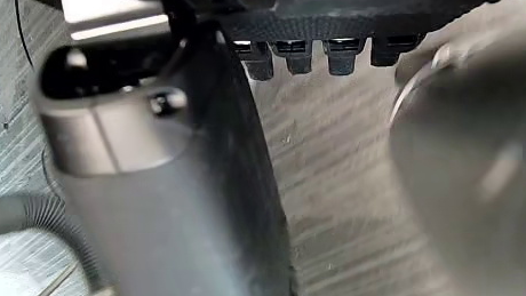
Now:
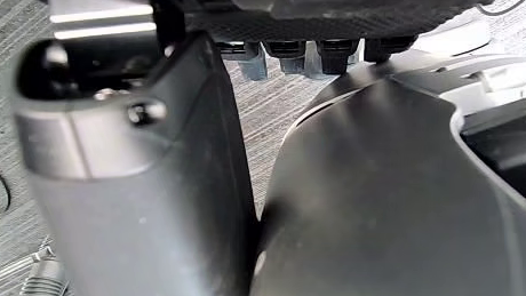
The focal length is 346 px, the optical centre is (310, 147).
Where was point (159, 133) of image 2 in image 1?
moved
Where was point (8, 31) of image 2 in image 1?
hidden
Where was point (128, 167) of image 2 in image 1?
moved
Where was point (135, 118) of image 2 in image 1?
moved
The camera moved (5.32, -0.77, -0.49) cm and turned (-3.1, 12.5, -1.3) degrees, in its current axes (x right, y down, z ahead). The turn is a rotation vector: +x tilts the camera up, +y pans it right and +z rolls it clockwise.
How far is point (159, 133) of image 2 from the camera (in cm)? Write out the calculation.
Same point in image 1: it moved, so can't triangulate
Estimated depth ≈ 4.8 cm
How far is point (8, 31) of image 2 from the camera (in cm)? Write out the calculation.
Same point in image 1: hidden, so can't triangulate
Estimated depth ≈ 72.9 cm
